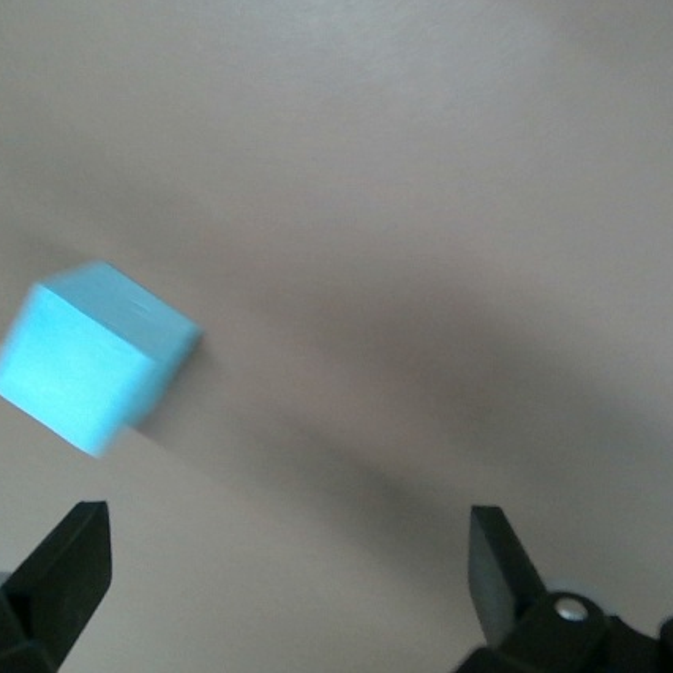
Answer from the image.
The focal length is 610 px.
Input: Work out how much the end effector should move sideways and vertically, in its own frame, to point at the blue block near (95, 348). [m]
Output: Shift 0.096 meters to the left and 0.024 meters up.
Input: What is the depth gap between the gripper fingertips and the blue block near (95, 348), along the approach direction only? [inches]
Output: 4.5 inches forward.
